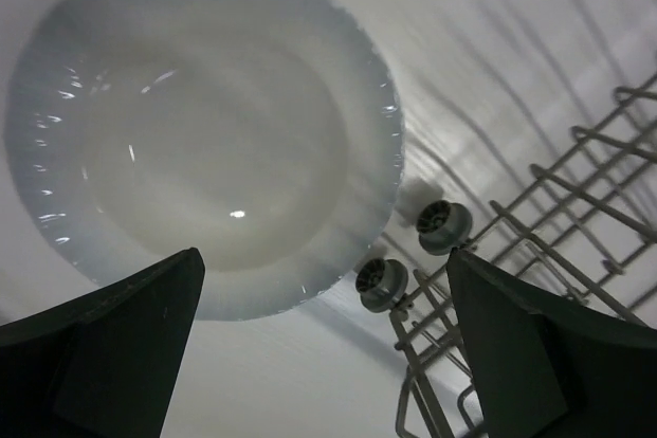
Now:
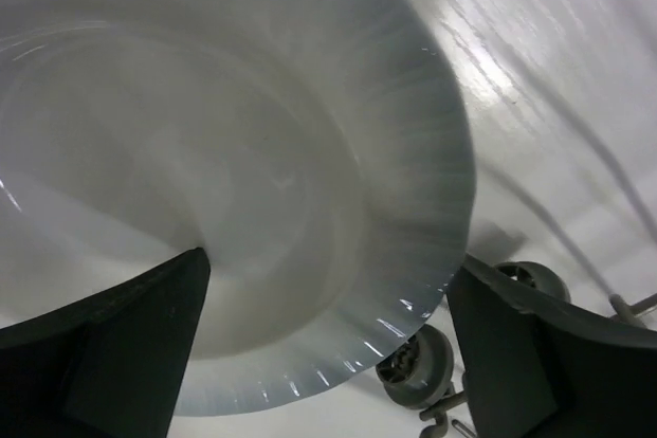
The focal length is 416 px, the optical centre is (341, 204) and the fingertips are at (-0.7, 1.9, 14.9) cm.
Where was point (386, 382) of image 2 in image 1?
[361, 292]
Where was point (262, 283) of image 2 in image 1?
[278, 219]
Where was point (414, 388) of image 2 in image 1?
[379, 295]
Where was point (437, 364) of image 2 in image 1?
[396, 276]
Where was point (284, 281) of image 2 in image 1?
[296, 214]
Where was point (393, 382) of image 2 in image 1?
[365, 290]
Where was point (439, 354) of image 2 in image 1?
[398, 270]
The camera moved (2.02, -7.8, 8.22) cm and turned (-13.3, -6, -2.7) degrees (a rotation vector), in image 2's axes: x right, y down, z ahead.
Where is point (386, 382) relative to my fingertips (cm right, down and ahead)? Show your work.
Same point in image 1: (361, 292)
Lens distortion: small
Corrected for the turn = (361, 292) rotated by (13.3, 6, 2.7) degrees = (402, 196)
Disparity in y = 196 − 382 = -186 px
Pixels from centre = 196 − 204 = -8 px
Depth = (focal length × move down − pixels from centre × move ahead) / disparity = (416 × (-7.8) − (-8) × 8.22) / (-186) = (-3244.8 − (-65.76)) / (-186) = -3179.04 / (-186) = 17.1 cm
Right of the camera = (x − centre x) × depth / focal length = (386 − 341) × 17.1 / 416 = 1.8 cm
Down from the camera = (y − centre y) × depth / focal length = (382 − 204) × 17.1 / 416 = 7.3 cm
Offset = (right, down, depth) − fingertips = (1.8, 7.3, 17.1) − (-0.7, 1.9, 14.9) = (2.5, 5.4, 2.2) cm
Between the fingers? no
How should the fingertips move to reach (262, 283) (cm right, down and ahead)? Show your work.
Same point in image 1: (278, 219)
Lens distortion: small
Corrected for the turn = (278, 219) rotated by (13.3, 6, 2.7) degrees = (323, 120)
Disparity in y = 120 − 283 = -163 px
Pixels from centre = 120 − 204 = -84 px
Depth = (focal length × move down − pixels from centre × move ahead) / disparity = (416 × (-7.8) − (-84) × 8.22) / (-163) = (-3244.8 − (-690.48)) / (-163) = -2554.32 / (-163) = 15.7 cm
Right of the camera = (x − centre x) × depth / focal length = (262 − 341) × 15.7 / 416 = -3.0 cm
Down from the camera = (y − centre y) × depth / focal length = (283 − 204) × 15.7 / 416 = 3.0 cm
Offset = (right, down, depth) − fingertips = (-3.0, 3.0, 15.7) − (-0.7, 1.9, 14.9) = (-2.3, 1.1, 0.8) cm
Between the fingers? maybe
